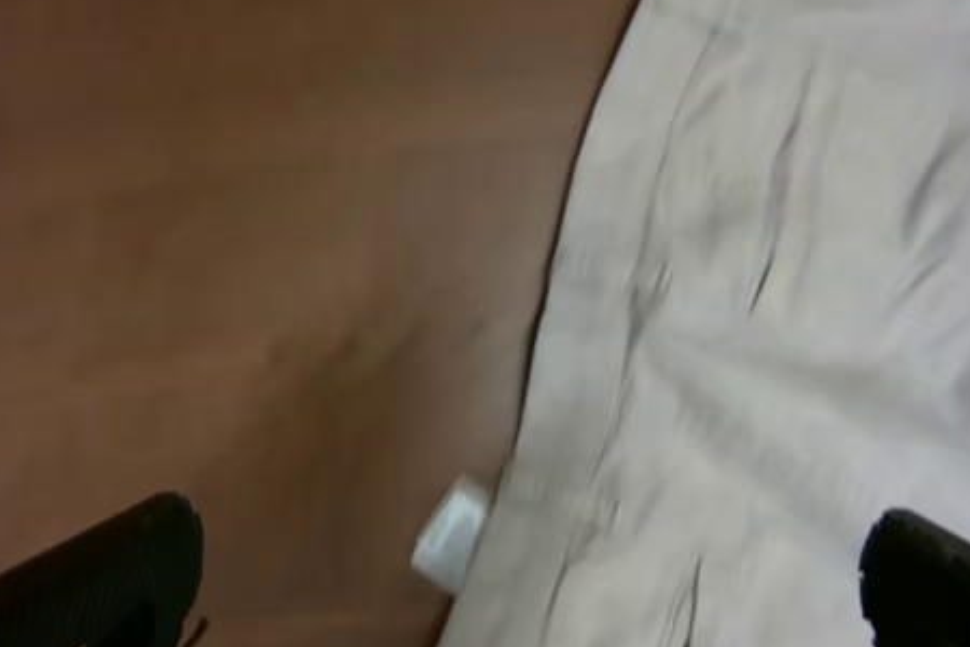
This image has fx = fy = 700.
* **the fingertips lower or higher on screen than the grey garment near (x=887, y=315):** lower
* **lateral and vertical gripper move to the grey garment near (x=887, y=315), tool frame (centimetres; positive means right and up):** (17.2, -9.2)
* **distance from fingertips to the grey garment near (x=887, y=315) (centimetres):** 30.3
